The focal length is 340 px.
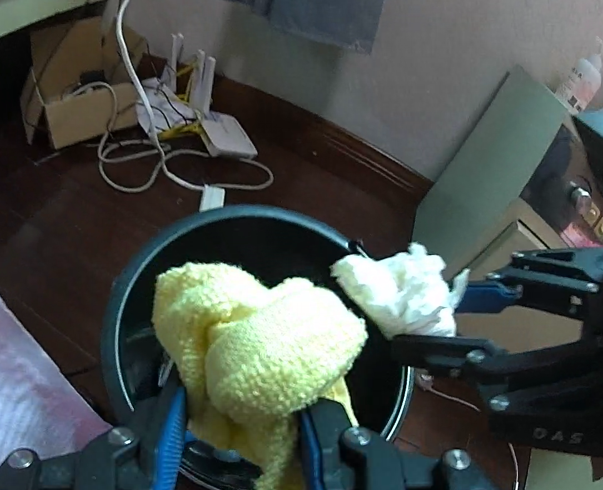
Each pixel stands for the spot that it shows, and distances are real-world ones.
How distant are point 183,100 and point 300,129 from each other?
29.1 centimetres

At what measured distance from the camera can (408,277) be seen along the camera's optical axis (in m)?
0.145

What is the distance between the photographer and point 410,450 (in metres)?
0.462

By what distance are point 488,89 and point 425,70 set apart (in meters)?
0.142

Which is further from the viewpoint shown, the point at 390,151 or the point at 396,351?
the point at 390,151

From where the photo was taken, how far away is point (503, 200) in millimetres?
411

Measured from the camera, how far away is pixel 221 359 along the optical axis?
82 millimetres

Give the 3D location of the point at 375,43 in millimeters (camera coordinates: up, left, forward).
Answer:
(426, -175, 620)

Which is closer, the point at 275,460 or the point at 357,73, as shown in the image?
the point at 275,460

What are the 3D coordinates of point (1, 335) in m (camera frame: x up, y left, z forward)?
(-0.029, 0.104, 0.082)

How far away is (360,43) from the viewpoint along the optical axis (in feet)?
1.591

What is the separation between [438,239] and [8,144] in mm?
924

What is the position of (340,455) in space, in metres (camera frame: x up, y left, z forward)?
(-0.050, -0.012, 0.071)

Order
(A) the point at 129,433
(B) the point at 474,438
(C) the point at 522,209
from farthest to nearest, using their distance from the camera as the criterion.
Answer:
(B) the point at 474,438 > (C) the point at 522,209 > (A) the point at 129,433

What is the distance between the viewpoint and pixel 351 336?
0.095m

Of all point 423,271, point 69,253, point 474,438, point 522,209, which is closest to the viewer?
point 423,271

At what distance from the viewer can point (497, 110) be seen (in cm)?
56.7

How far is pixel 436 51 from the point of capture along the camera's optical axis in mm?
585

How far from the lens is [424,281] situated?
0.144 metres

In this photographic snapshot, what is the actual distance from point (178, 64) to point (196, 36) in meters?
0.095

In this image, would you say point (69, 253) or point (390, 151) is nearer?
point (69, 253)

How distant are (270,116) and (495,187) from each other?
0.549 metres

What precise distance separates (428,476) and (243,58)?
860 mm
